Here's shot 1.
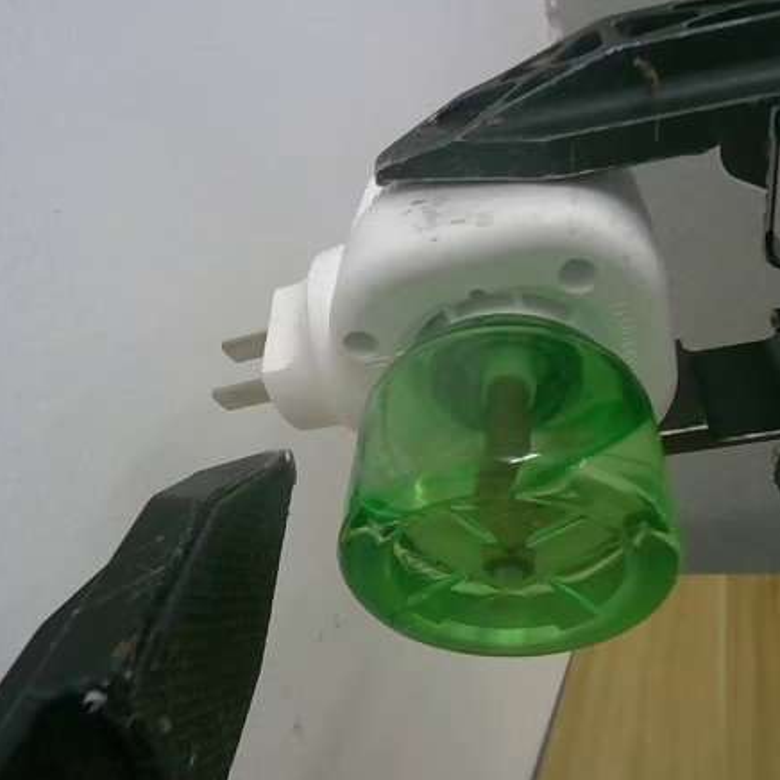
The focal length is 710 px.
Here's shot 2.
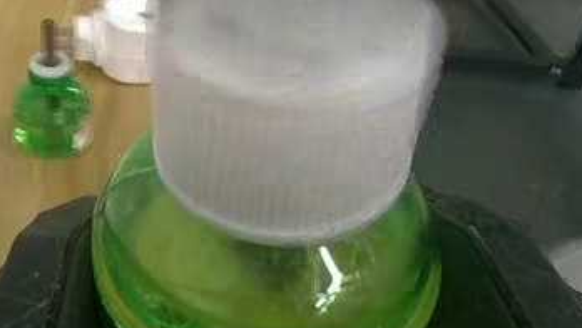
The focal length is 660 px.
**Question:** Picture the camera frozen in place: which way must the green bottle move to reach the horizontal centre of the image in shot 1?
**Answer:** left

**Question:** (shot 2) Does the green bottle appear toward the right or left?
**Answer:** left

